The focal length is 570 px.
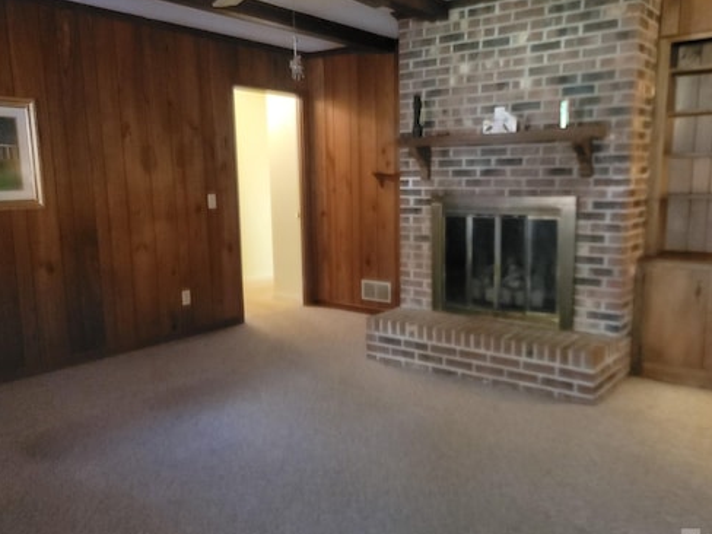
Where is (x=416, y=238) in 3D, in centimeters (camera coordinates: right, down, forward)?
(44, -20, 409)

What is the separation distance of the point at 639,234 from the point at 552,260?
0.54 m

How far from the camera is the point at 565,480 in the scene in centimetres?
233

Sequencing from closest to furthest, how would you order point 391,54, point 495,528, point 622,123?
1. point 495,528
2. point 622,123
3. point 391,54

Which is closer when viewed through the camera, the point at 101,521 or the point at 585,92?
the point at 101,521

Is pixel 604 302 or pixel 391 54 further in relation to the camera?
pixel 391 54

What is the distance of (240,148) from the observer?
22.8 feet

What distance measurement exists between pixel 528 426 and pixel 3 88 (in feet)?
11.8

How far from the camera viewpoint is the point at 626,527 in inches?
79.5

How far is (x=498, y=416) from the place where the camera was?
296 cm

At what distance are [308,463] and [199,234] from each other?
8.53 feet

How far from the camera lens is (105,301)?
4.07 m

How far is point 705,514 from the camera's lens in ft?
6.82

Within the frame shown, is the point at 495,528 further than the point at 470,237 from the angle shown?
No

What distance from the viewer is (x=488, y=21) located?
3.60 m

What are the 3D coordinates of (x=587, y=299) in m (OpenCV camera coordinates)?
(1.40, 0.20, 3.43)

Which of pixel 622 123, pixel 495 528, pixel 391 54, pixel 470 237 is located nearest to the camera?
pixel 495 528

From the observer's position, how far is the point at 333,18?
162 inches

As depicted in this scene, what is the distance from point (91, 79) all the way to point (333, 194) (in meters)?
2.25

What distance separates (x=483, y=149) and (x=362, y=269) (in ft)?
6.26

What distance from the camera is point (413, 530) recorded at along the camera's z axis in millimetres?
2033

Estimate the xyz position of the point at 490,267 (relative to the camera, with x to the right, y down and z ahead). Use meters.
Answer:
(0.90, 0.01, 3.78)

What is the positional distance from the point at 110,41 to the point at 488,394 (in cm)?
339
